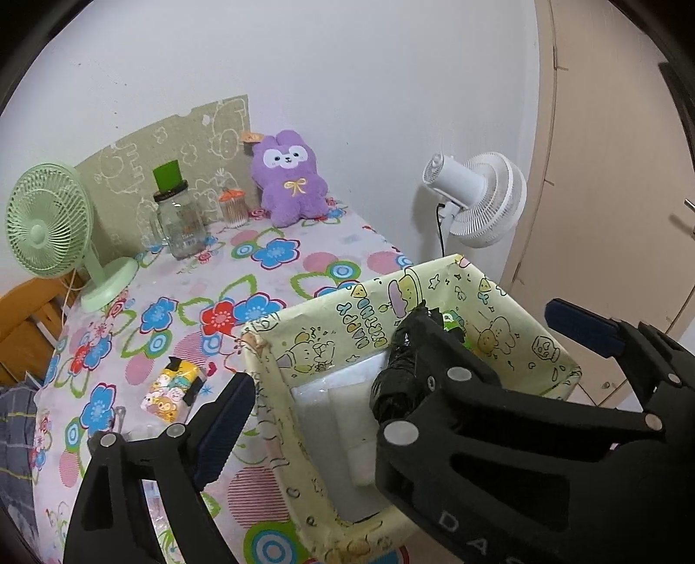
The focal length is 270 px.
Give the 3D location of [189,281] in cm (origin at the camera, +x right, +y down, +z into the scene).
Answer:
(-26.4, -3.6, 38.2)

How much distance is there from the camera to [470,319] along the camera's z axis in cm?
22.2

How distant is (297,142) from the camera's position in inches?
18.96

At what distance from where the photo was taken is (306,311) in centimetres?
18.3

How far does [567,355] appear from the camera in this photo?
137mm

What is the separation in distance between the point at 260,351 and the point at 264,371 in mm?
16

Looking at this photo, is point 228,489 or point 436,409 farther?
point 228,489

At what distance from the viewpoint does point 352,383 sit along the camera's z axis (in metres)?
0.229

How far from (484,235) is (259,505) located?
2.229ft

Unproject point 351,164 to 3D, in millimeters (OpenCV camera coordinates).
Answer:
(2, -353, 613)

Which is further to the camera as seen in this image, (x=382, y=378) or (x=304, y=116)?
(x=304, y=116)

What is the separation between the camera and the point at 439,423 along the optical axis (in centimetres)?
5.8

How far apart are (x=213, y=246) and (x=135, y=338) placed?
0.237 metres

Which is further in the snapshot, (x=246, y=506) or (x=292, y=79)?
(x=292, y=79)

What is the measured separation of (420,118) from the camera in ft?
1.936

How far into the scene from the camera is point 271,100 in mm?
434

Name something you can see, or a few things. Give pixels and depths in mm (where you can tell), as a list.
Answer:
- yellow cartoon-print storage box [305,329]: 190 mm
- green lid [168,176]: 345 mm
- purple plush rabbit [289,178]: 458 mm
- small cotton-swab holder [234,208]: 485 mm
- green desk fan [51,220]
- small yellow tissue pack [173,390]: 211 mm

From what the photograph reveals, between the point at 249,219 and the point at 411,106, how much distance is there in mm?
516
